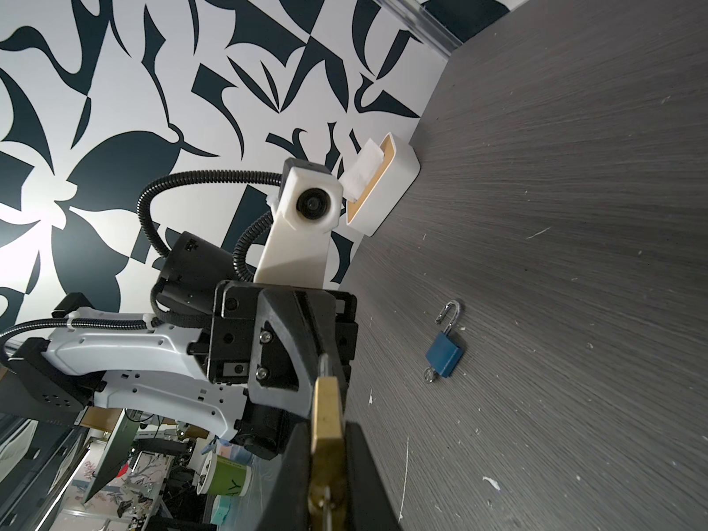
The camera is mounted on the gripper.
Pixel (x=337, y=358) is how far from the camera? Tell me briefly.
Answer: Seen from the camera, pixel (x=337, y=358) lies at a depth of 0.145 m.
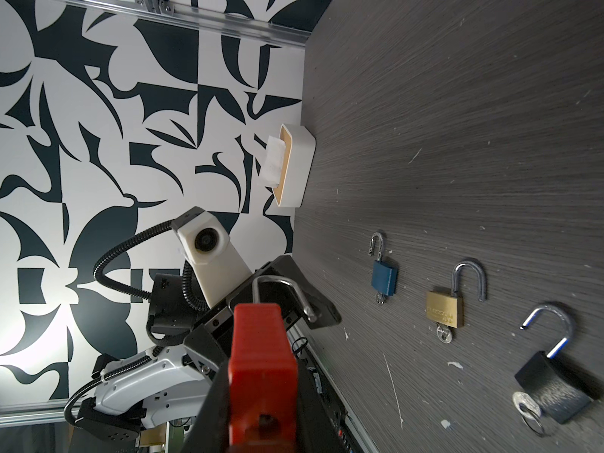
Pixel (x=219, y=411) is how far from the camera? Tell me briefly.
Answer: Seen from the camera, pixel (x=219, y=411) lies at a depth of 0.064 m.
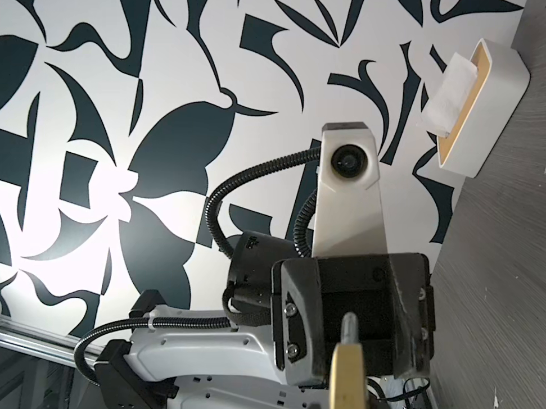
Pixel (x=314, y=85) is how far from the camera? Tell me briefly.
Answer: Seen from the camera, pixel (x=314, y=85) lies at a depth of 0.713 m.
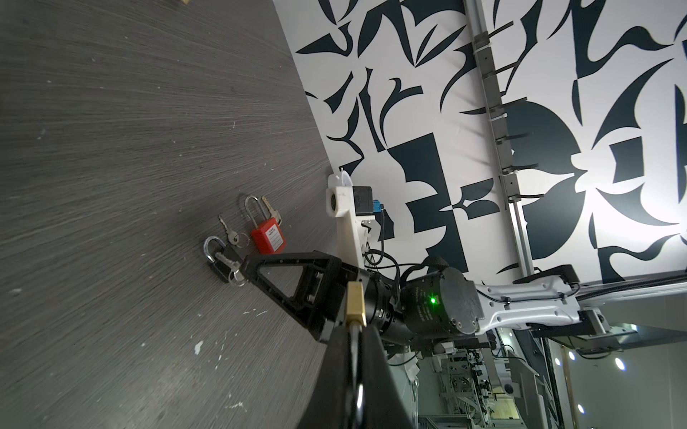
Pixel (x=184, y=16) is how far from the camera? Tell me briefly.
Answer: Seen from the camera, pixel (x=184, y=16) lies at a depth of 0.321 m.
